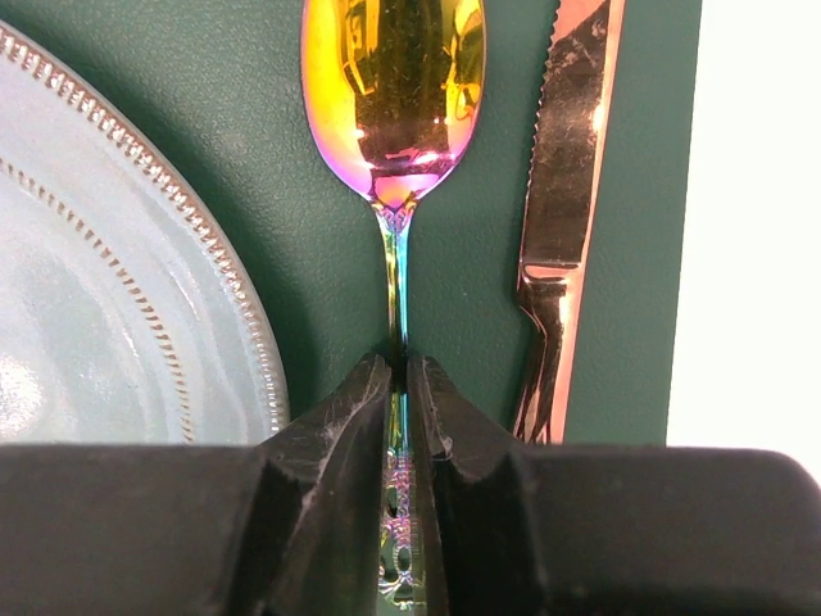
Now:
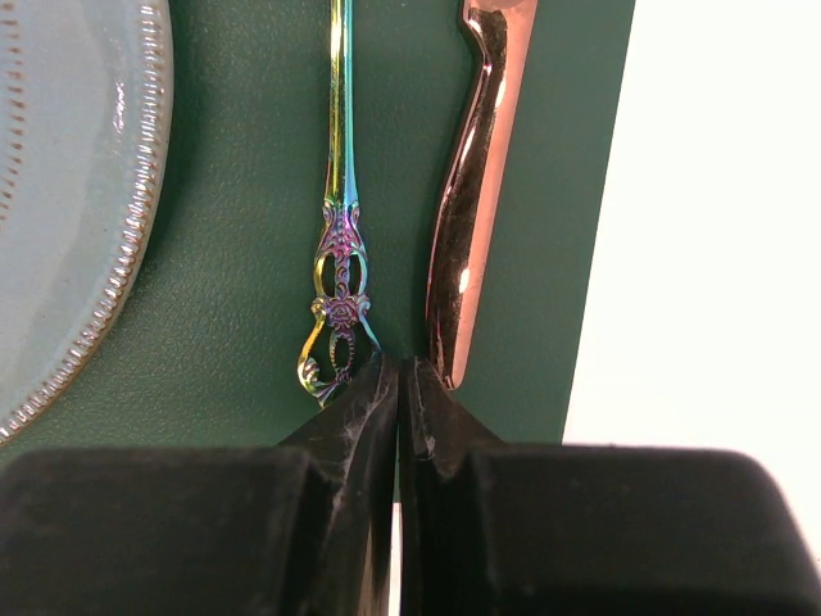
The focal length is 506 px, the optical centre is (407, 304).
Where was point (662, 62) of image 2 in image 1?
[720, 280]
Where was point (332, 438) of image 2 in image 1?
on the gripper
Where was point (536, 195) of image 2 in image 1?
[603, 410]
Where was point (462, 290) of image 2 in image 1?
hidden
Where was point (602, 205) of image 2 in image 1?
[671, 408]
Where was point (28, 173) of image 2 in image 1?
hidden
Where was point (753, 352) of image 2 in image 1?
out of view
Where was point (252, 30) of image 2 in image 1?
[344, 334]
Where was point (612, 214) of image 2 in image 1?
[683, 413]
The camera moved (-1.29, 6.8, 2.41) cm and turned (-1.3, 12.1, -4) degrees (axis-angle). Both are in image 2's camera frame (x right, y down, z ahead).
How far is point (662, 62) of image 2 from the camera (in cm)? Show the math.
In image 1: (720, 280)
Lens distortion: small
Corrected for the turn = (720, 280) rotated by (1.3, -12.1, 4) degrees = (589, 288)
Parallax in y = 288 - 62 = 226 px
Pixels from centre = 288 - 304 = -16 px
Depth = (focal length × move down - pixels from centre × move ahead) / parallax = (506 × 6.8 - (-16) × 2.41) / 226 = (3440.8 - (-38.56)) / 226 = 3479.36 / 226 = 15.4 cm
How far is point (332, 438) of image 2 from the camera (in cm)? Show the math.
In image 1: it moves with the camera, so can't triangulate
Estimated depth ≈ 8.4 cm
